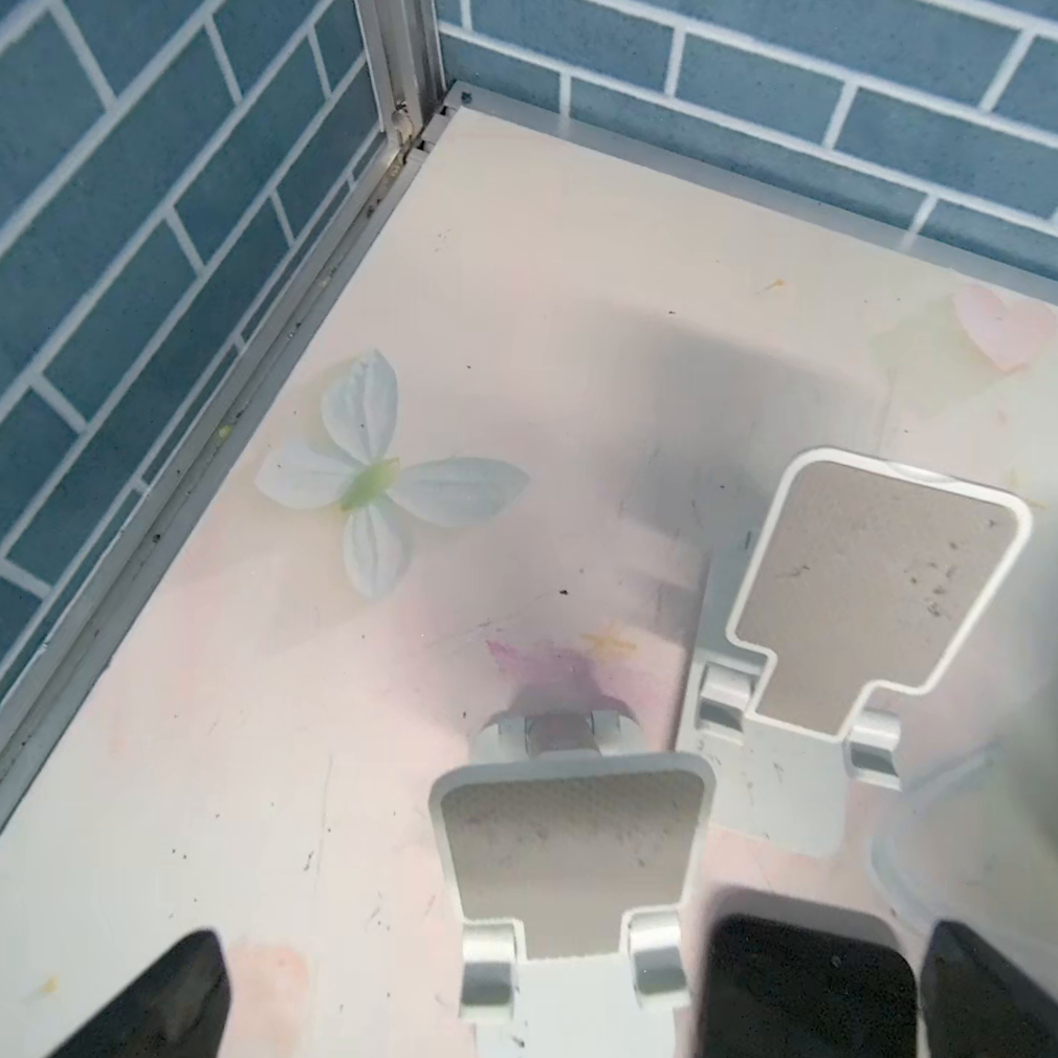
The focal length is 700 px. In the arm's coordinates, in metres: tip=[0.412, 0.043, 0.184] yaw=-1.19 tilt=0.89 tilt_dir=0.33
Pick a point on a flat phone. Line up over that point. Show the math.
Flat phone: at (803, 1016)
Where the gripper would land: (539, 925)
Offset right in the picture: about 0.092 m
Offset up in the picture: about -0.030 m
Picture right, in the arm's axes = (cos(yaw), sin(yaw)) = (cos(-1.19), sin(-1.19)) = (0.372, -0.928)
Picture up, in the arm's axes = (-sin(yaw), cos(yaw)) = (0.928, 0.372)
Move = offset right * picture right + offset up * picture up = 0.092 * (0.372, -0.928) + (-0.030) * (0.928, 0.372) = (0.006, -0.097) m
Goal = tip + move = (0.412, 0.043) + (0.006, -0.097) = (0.418, -0.054) m
Distance to move = sqrt(0.006^2 + (-0.097)^2) = 0.097 m
Already lined up (within 0.02 m)? 0.097 >= 0.02, so no
